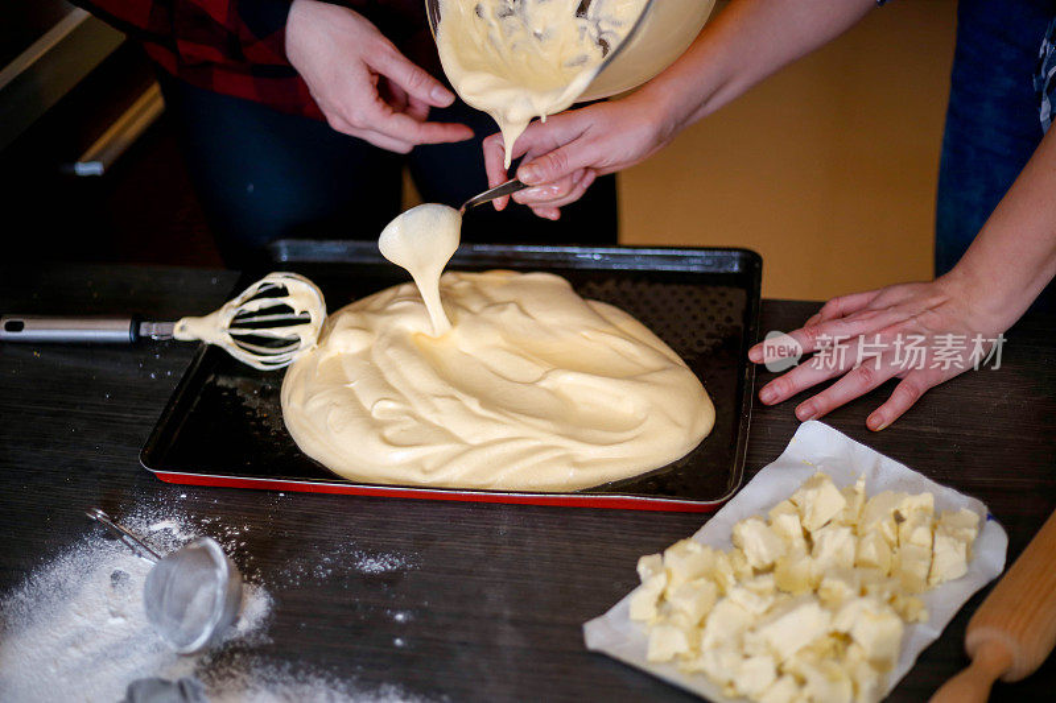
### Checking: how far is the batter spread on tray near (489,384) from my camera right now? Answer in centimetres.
roughly 95.5 cm

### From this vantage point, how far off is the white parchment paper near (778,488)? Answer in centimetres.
roughly 87.3 cm

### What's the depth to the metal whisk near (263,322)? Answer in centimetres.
roughly 105.7 cm

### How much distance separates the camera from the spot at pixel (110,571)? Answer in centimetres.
roughly 86.2 cm

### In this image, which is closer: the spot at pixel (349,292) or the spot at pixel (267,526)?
the spot at pixel (267,526)

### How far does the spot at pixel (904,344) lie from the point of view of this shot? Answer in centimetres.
roughly 93.9 cm

